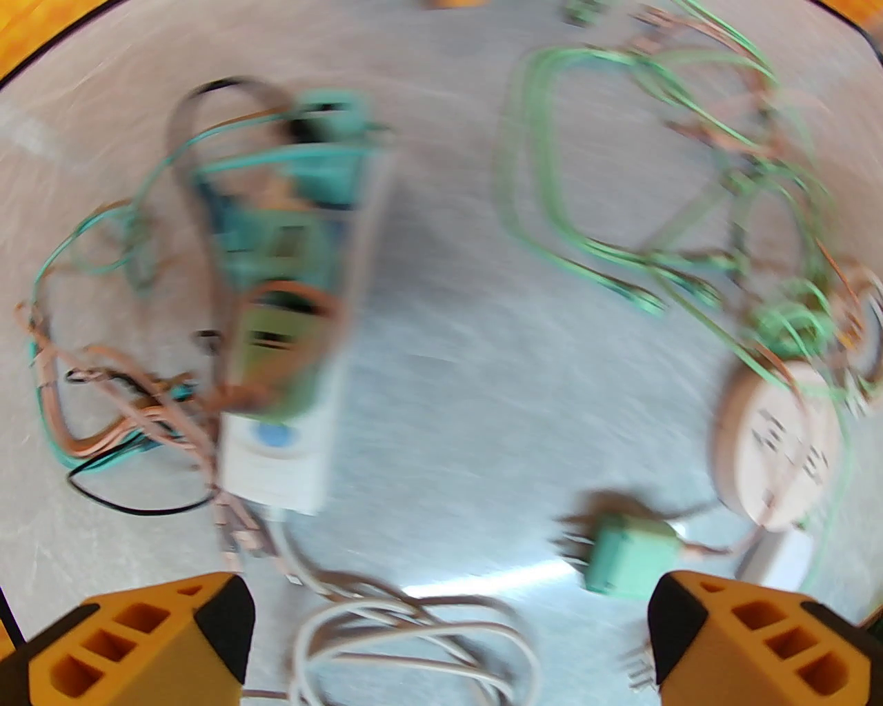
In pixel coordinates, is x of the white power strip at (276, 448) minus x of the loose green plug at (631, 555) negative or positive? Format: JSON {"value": "negative"}
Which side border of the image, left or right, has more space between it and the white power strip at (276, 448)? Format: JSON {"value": "right"}
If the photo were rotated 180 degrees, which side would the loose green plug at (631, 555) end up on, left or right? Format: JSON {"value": "left"}
